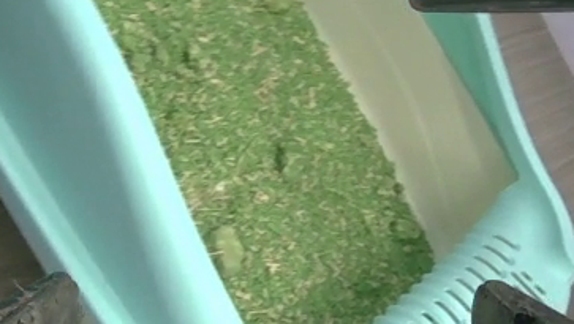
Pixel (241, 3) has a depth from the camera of 0.519 meters.
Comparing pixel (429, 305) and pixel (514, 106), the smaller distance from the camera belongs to pixel (429, 305).
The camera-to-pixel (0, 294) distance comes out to 0.361 meters.
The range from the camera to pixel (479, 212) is 0.505 meters.
